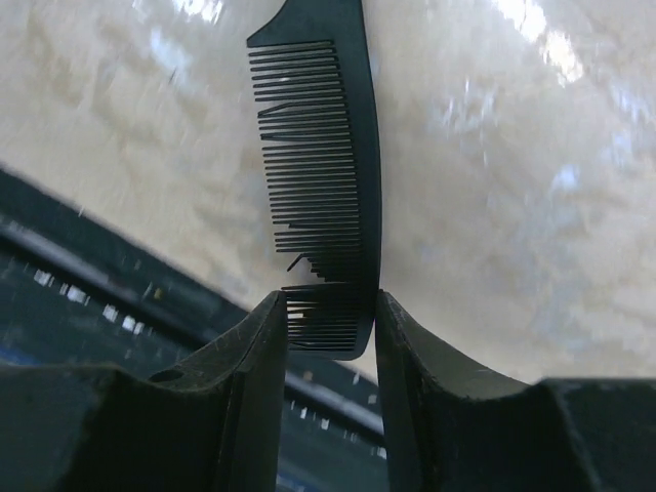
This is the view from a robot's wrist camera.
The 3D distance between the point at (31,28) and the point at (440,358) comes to 0.15m.
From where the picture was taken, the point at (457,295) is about 0.17m away.
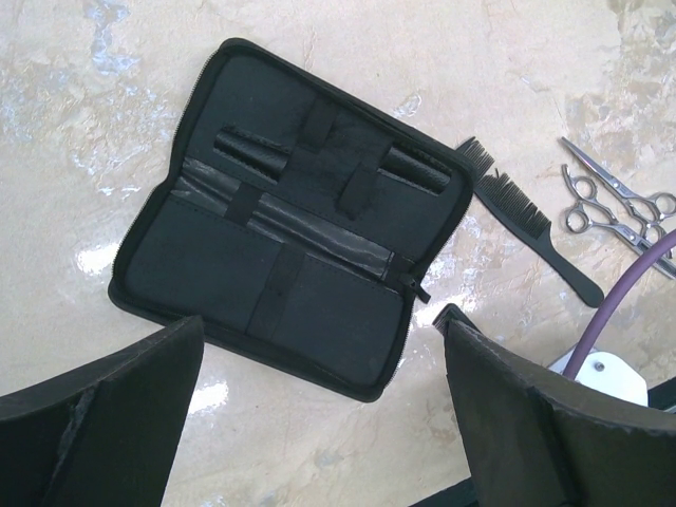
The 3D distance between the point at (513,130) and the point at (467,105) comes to 0.05m.
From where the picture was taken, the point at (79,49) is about 0.30m away.
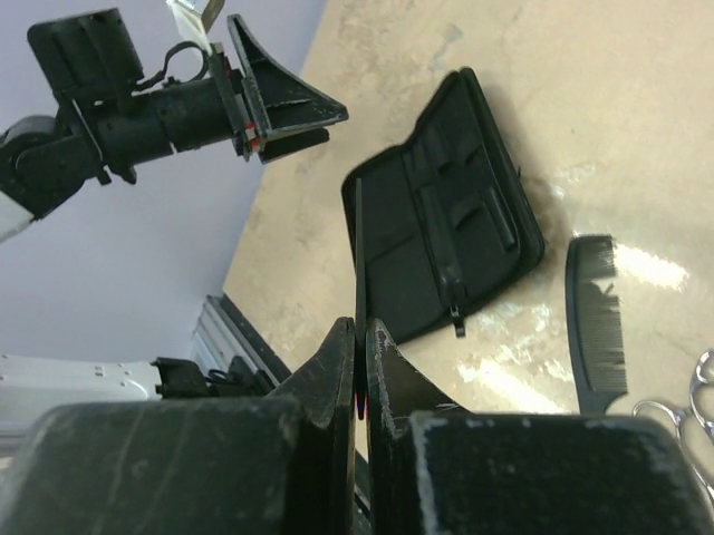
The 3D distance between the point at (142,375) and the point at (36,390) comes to 0.11m.
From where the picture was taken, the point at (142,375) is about 0.52m away.
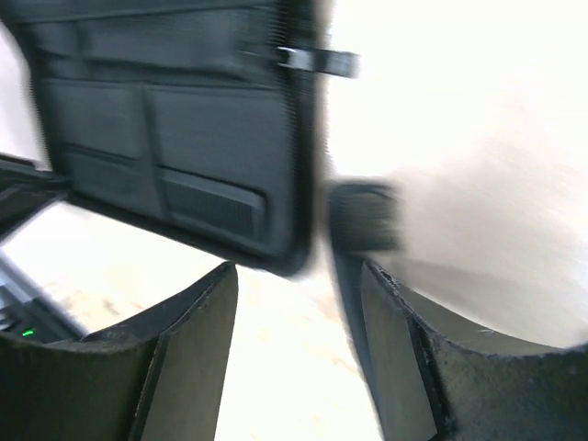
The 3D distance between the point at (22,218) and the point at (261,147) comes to 0.19m.
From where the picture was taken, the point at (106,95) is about 0.21m away.
